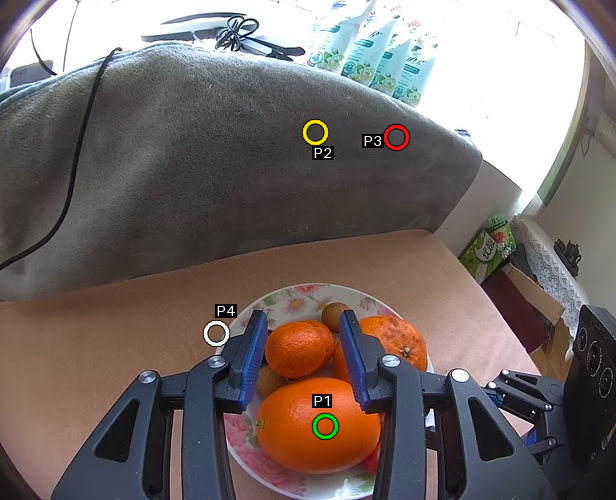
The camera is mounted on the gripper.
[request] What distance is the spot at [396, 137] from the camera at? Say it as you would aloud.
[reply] Eight inches.
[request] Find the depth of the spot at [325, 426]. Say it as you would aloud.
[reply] Four inches.
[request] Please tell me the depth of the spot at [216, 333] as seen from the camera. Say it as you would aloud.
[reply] Seven inches.
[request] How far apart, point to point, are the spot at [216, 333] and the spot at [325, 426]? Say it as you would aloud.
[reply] Five inches.
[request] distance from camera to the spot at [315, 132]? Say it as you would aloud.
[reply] Six inches.
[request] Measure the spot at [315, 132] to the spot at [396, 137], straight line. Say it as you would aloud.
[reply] Four inches.
